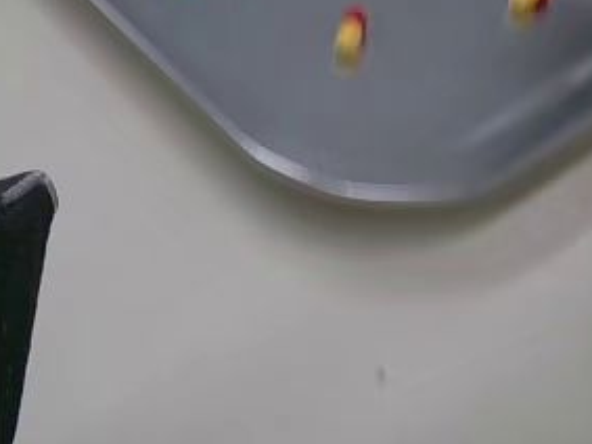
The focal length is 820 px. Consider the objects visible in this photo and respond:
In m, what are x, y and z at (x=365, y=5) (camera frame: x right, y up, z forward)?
(0.023, 0.072, 0.266)

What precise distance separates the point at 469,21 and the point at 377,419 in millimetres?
144

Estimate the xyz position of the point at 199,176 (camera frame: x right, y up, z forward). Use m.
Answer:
(-0.025, 0.012, 0.213)

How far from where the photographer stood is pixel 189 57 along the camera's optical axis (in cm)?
22.0

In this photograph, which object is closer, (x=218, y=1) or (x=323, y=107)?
(x=323, y=107)

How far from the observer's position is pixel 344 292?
187mm

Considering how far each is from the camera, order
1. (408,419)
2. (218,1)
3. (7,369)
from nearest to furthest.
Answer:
(7,369), (408,419), (218,1)

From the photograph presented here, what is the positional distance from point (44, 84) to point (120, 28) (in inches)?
1.15

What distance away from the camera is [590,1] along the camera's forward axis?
0.267 metres

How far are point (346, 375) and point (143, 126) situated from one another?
9.4cm

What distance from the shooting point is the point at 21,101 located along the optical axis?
0.234m

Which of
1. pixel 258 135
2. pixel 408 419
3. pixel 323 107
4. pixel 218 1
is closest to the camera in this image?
pixel 408 419

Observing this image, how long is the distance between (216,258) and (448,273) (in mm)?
54

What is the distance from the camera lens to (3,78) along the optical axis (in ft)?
0.788

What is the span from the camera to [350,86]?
0.238 meters

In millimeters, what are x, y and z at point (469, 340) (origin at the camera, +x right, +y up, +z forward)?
(37, -25, 178)

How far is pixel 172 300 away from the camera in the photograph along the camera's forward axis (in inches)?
7.37

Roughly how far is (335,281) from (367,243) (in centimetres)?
1.3

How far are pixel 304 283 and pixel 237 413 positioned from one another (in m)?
0.035

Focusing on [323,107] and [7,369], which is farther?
[323,107]

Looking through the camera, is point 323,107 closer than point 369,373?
No

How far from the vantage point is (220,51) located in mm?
247

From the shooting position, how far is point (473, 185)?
0.590 ft
